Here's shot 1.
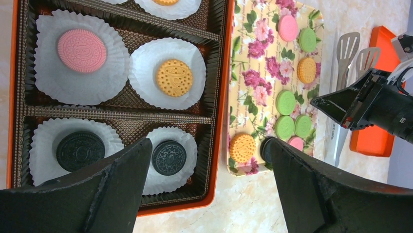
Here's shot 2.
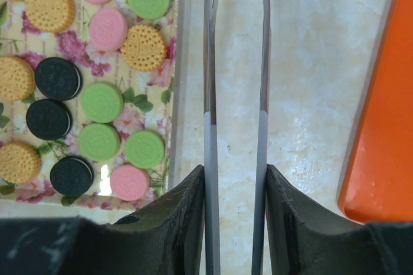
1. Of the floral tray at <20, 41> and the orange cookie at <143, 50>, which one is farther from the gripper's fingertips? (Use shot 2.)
the floral tray
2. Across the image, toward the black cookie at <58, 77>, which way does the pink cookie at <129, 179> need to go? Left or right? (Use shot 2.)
left
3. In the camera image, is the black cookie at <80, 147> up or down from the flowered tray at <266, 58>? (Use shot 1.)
down
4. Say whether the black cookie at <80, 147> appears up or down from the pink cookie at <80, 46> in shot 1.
down
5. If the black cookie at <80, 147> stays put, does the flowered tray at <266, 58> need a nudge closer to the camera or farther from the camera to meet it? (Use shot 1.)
closer
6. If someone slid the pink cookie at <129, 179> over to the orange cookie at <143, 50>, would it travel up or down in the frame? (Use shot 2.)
up
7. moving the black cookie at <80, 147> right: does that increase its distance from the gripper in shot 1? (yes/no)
no
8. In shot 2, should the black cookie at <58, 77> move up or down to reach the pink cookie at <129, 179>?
down
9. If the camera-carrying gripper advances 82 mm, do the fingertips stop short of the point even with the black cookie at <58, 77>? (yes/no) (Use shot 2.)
yes
